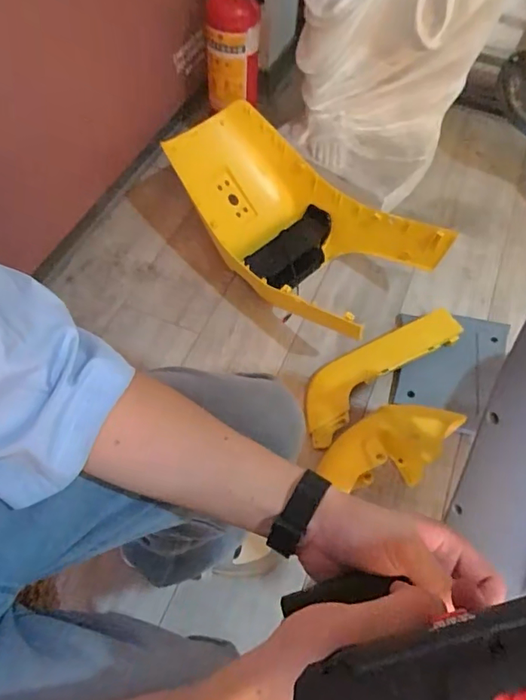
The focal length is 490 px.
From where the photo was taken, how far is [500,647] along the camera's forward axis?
0.526ft

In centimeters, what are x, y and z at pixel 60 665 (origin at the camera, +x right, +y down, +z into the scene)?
(-13.4, 21.0, 32.8)

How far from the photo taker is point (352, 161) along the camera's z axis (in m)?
1.32

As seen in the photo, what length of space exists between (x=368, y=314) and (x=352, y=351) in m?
0.15

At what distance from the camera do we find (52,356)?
1.220 ft

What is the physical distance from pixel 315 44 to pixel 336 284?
1.739 ft

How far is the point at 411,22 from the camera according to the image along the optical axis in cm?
102.5

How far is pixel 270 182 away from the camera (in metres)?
1.13

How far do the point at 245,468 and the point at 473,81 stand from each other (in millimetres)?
1630

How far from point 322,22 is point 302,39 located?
6.2 centimetres

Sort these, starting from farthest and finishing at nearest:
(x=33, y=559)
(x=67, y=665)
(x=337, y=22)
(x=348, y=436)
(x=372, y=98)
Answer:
1. (x=372, y=98)
2. (x=337, y=22)
3. (x=348, y=436)
4. (x=33, y=559)
5. (x=67, y=665)

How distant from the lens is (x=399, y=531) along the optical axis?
1.029 feet

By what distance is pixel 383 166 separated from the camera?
1312mm

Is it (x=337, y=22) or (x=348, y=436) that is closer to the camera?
(x=348, y=436)

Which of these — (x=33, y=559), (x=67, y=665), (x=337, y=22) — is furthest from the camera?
(x=337, y=22)

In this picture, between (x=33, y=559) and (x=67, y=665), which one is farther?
(x=33, y=559)

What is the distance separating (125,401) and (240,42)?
1020mm

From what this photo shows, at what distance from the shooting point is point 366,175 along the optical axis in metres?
1.30

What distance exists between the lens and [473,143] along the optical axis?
148.0 cm

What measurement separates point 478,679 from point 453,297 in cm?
114.6

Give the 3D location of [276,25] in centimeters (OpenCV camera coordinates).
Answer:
(3.3, -77.9, 118.7)

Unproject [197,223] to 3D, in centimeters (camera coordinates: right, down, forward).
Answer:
(-16.0, -30.9, 120.3)
